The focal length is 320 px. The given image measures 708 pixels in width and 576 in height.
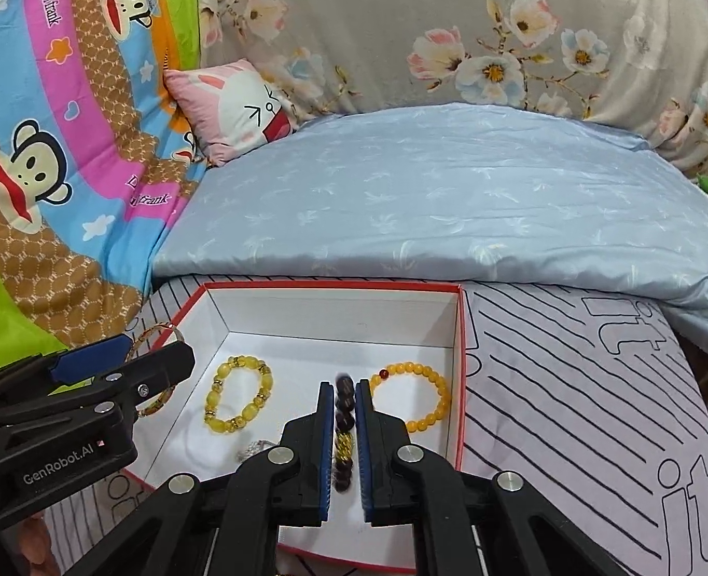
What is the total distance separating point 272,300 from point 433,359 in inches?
5.66

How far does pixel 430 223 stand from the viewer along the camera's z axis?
0.357 m

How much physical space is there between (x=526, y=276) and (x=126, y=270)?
52.8 cm

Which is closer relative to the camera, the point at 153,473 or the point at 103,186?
the point at 153,473

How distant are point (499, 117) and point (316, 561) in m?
1.012

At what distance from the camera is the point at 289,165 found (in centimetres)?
62.8

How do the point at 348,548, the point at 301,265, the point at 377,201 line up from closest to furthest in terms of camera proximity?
the point at 348,548
the point at 301,265
the point at 377,201

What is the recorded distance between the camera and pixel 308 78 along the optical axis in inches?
35.30

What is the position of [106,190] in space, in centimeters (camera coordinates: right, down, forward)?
(-46.5, -19.7, 45.6)

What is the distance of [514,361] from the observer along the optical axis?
23.1 cm

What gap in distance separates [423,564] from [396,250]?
297 millimetres

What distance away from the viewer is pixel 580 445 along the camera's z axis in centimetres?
16.2

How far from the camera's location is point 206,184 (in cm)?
65.5

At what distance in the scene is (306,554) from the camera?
98mm

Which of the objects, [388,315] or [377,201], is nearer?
[388,315]

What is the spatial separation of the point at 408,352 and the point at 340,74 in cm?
96.6

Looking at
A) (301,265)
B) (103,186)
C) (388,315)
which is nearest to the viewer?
(388,315)

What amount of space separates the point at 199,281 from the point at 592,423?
460 millimetres

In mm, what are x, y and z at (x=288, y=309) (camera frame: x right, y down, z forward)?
(-56, 18, 272)

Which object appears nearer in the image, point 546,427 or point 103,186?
point 546,427

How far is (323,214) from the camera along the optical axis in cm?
41.2

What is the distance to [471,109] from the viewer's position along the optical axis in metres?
0.808

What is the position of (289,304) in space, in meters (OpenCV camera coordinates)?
(-0.055, 0.014, 0.269)
